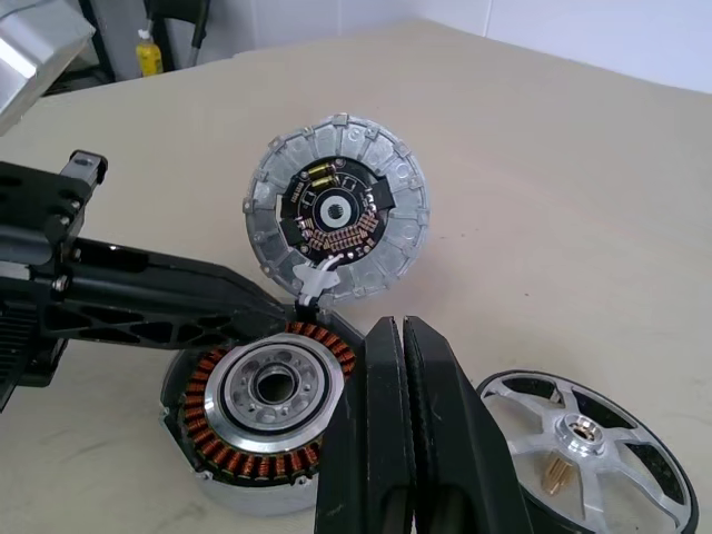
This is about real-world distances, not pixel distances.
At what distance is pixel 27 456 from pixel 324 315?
14.0 cm

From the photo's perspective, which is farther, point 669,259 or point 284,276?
point 669,259

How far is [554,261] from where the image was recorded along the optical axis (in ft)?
0.907

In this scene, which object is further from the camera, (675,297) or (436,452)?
(675,297)

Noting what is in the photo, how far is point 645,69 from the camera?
54.9cm

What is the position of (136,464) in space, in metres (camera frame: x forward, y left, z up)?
(0.178, 0.089, -0.085)

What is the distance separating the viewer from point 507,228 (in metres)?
0.304

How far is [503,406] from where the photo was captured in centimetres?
19.2

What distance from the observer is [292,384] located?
0.183 metres

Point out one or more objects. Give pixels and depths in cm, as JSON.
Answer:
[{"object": "motor housing", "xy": [267, 428], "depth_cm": 16.7}]

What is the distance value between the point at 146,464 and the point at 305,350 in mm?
81

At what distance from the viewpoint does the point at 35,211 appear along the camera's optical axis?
4.58 inches

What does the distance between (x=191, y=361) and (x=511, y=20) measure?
0.692m

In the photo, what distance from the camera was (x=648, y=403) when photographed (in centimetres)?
20.0

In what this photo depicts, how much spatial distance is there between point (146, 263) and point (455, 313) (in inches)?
6.55

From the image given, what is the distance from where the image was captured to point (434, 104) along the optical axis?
48.7cm

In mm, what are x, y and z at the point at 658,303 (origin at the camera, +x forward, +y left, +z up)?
(248, -180, -24)

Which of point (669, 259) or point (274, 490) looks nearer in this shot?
point (274, 490)
